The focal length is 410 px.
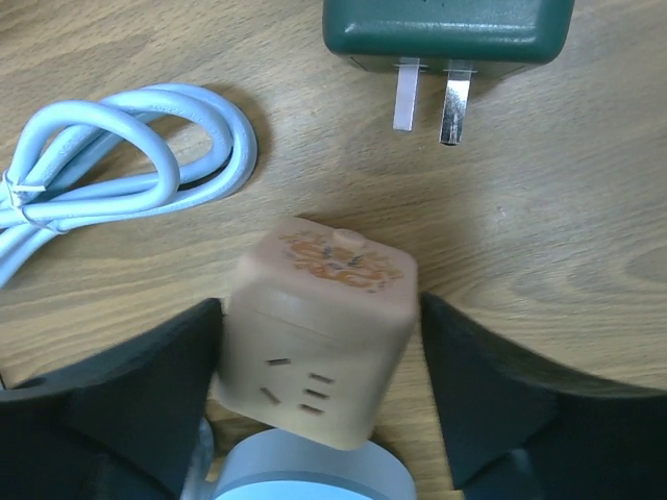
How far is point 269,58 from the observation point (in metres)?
0.157

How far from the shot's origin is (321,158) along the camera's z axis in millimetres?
165

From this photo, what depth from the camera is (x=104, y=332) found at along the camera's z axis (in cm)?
21.0

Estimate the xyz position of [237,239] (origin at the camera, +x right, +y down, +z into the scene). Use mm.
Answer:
(-43, -6, 182)

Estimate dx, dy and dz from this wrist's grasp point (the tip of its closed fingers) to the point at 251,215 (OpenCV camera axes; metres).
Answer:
(-0.031, -0.036, 0.028)

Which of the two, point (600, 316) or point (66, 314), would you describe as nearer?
point (600, 316)

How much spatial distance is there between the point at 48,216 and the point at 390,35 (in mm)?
145

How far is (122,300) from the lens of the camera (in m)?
0.202

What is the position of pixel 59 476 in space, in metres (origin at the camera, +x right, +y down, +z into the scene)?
(-0.044, 0.035, 0.065)

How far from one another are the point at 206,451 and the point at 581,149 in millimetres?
216

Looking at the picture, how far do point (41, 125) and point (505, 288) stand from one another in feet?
0.591

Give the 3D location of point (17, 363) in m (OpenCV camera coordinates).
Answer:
(-0.177, 0.061, 0.226)

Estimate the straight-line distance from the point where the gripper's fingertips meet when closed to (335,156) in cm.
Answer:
6.0

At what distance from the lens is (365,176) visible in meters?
0.165

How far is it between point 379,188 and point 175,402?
10.6cm

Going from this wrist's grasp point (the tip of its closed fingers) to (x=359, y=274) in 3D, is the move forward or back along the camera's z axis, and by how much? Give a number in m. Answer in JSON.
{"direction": "back", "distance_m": 0.025}

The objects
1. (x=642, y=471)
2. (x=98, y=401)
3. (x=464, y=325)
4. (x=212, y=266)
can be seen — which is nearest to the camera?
(x=642, y=471)

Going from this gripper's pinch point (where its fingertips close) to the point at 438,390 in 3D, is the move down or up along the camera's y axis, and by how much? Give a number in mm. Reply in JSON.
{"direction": "down", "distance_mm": 22}

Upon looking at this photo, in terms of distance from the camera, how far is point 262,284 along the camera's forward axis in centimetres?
11.3

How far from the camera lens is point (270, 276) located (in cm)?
11.3

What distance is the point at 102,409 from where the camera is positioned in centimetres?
7.4

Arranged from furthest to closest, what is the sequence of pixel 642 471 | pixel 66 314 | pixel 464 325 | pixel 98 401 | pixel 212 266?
1. pixel 66 314
2. pixel 212 266
3. pixel 464 325
4. pixel 98 401
5. pixel 642 471

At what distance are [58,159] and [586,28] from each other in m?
0.188

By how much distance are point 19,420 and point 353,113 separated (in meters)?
0.137

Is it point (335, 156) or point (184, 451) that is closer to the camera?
point (184, 451)

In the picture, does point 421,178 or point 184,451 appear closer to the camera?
point 184,451

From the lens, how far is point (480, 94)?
5.84 inches
